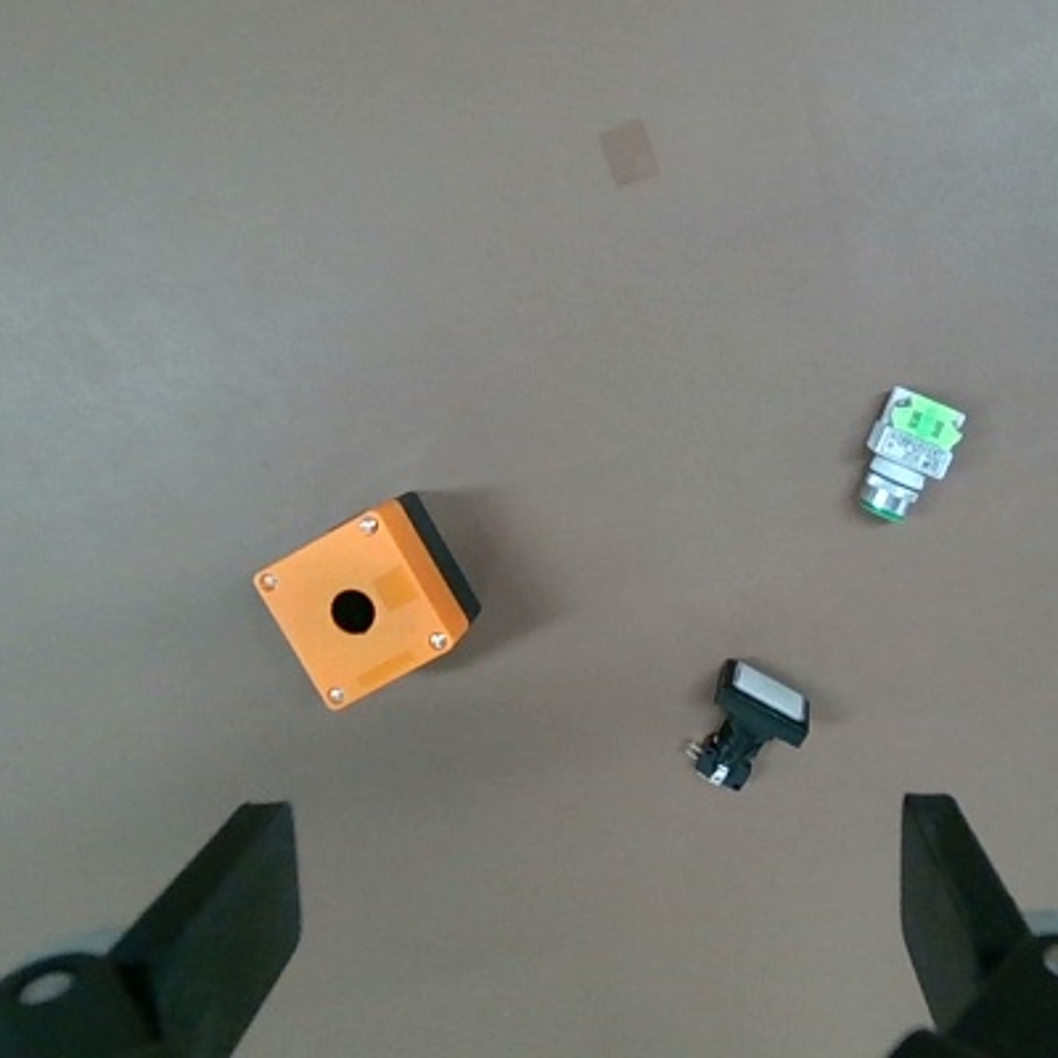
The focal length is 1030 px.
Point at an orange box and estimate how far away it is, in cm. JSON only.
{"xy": [371, 601], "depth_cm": 49.7}
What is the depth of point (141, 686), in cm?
56.1
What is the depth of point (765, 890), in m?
0.561
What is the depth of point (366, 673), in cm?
49.1
